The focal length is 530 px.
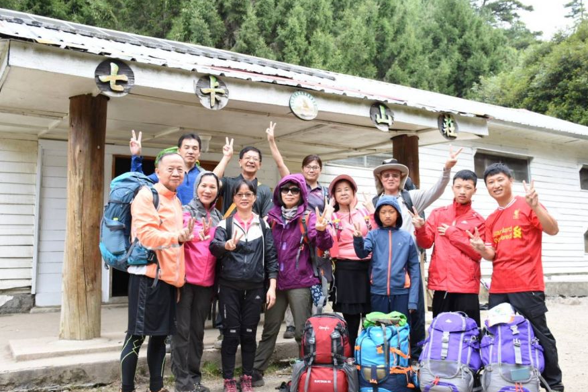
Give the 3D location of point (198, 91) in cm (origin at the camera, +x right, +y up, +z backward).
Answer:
(-87, 95, -484)

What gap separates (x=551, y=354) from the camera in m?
4.04

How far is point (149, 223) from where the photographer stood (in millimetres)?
3679

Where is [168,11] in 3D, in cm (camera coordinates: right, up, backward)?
(-446, 660, -1893)

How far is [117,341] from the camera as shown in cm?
501

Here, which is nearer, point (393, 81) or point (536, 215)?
point (536, 215)

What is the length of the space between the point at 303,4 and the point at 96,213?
17.9 meters

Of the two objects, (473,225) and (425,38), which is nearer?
(473,225)

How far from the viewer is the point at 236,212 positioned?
4.39 meters

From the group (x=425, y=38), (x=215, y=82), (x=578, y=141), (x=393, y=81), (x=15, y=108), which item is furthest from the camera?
(x=425, y=38)

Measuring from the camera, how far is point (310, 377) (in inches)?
166

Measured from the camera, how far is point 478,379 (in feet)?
14.0

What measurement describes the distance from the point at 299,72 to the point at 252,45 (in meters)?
10.7

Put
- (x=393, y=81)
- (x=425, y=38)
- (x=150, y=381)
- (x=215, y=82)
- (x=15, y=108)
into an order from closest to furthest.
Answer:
(x=150, y=381) → (x=215, y=82) → (x=15, y=108) → (x=393, y=81) → (x=425, y=38)

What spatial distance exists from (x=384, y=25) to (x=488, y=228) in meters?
22.0

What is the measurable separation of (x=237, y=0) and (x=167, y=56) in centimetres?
1469

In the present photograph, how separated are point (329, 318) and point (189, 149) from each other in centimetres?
190

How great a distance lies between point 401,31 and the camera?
84.2ft

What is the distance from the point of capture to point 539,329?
409cm

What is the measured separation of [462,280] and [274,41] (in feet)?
56.2

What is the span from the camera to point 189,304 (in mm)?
4186

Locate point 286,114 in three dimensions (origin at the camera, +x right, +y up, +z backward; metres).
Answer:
(-0.09, 0.93, -5.99)
